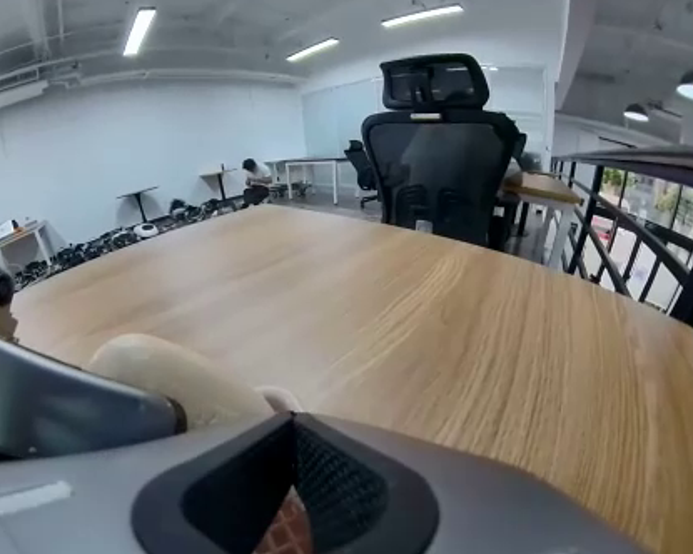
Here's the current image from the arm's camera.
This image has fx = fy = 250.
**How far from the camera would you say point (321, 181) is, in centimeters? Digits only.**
547.8

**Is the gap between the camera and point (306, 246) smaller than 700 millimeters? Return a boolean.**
true

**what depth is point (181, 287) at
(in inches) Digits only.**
11.1

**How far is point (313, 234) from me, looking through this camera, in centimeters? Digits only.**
45.1

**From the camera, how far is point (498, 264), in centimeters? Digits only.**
33.9

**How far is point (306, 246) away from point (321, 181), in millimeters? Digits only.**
5516

